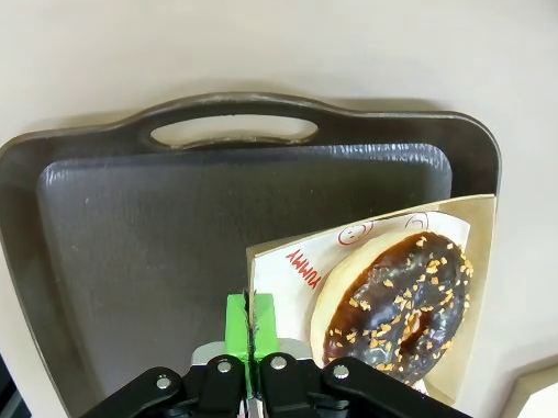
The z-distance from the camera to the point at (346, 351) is 6.3 in.
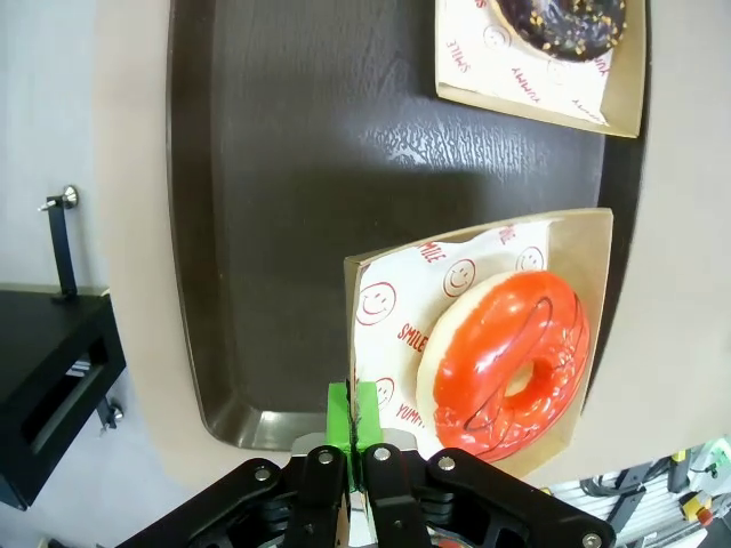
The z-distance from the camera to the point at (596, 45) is 7.0 in.
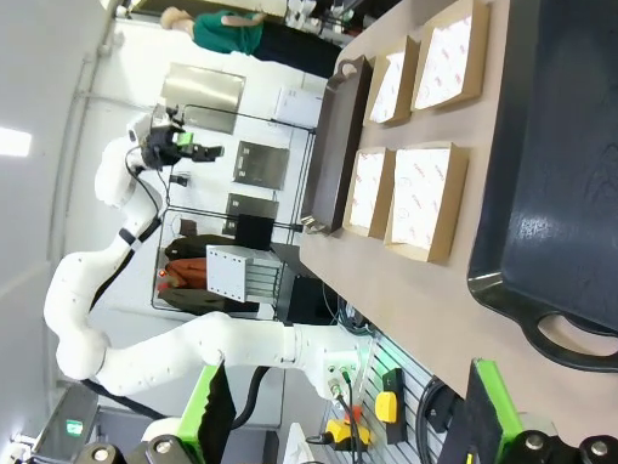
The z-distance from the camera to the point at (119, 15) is 155.2 in.
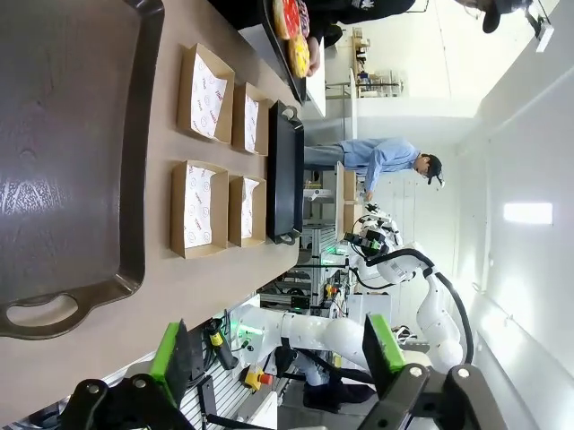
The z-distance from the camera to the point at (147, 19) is 13.7 in.
